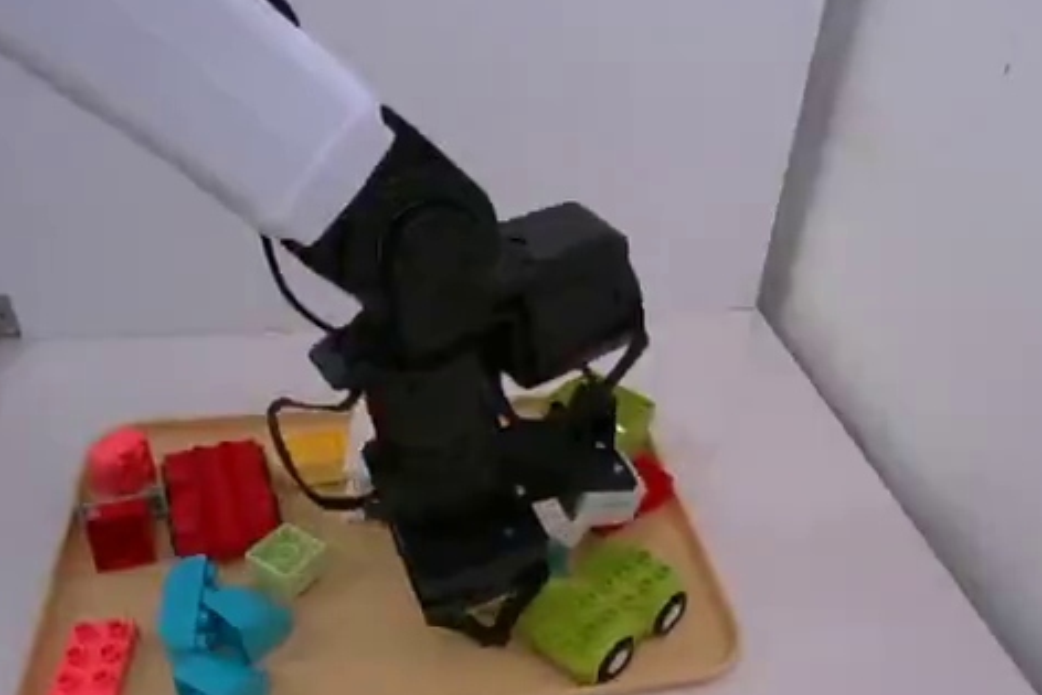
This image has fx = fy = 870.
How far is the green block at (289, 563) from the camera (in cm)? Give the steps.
Physical size: about 3.9 cm
Endpoints: (267, 537), (308, 586)
Size in pixels = sqrt((308 - 267)^2 + (586 - 537)^2) = 64 px
Distance = focal length * physical size / size in pixels = 870 * 3.9 / 64 = 53.0 cm
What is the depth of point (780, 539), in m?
0.590
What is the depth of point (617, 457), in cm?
46.8
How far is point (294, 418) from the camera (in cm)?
62.4
